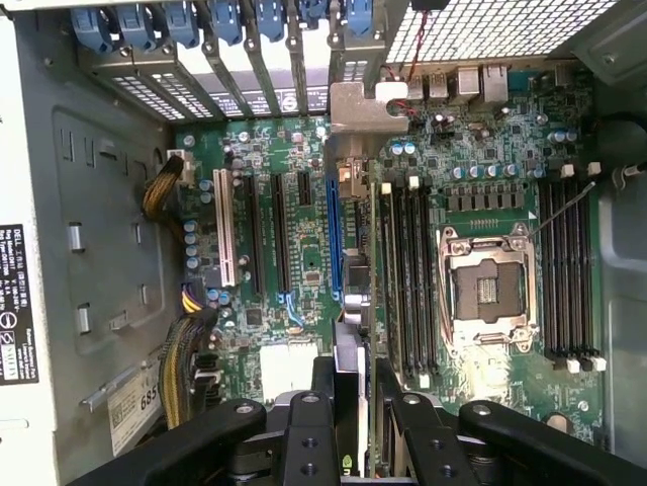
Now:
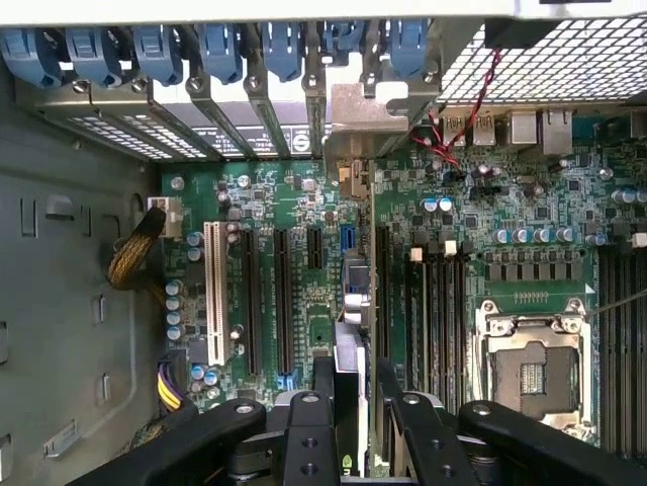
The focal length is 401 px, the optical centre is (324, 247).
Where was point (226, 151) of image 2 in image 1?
[229, 112]
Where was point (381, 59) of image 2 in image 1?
[342, 23]
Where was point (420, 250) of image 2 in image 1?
[389, 185]
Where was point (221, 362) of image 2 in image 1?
[232, 284]
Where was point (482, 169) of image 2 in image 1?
[438, 118]
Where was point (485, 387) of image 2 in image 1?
[449, 299]
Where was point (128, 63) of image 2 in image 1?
[159, 33]
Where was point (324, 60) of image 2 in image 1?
[300, 25]
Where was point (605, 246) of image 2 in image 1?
[542, 178]
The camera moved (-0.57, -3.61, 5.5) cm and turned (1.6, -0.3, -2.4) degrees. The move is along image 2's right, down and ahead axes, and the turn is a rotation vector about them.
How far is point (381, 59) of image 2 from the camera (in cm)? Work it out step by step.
Same point in image 1: (342, 23)
Lens distortion: small
Corrected for the turn = (342, 23) rotated by (-1.6, 0.3, 2.4) degrees = (353, 38)
Parallax in x = 353 - 381 = -28 px
Pixels from centre = 353 - 324 = 29 px
Depth = (focal length · move right - pixels from centre · move ahead) / parallax = (401 · (-0.57) - 29 · 5.5) / (-28) = (-228.57 - 159.5) / (-28) = -388.07 / (-28) = 13.9 cm
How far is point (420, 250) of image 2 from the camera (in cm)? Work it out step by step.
Same point in image 1: (389, 185)
Lens distortion: small
Corrected for the turn = (389, 185) rotated by (-1.6, 0.3, 2.4) degrees = (393, 199)
Parallax in y = 199 - 250 = -51 px
Pixels from centre = 199 - 247 = -48 px
Depth = (focal length · move down - pixels from centre · move ahead) / parallax = (401 · (-3.61) - (-48) · 5.5) / (-51) = (-1447.61 - (-264)) / (-51) = -1183.61 / (-51) = 23.2 cm
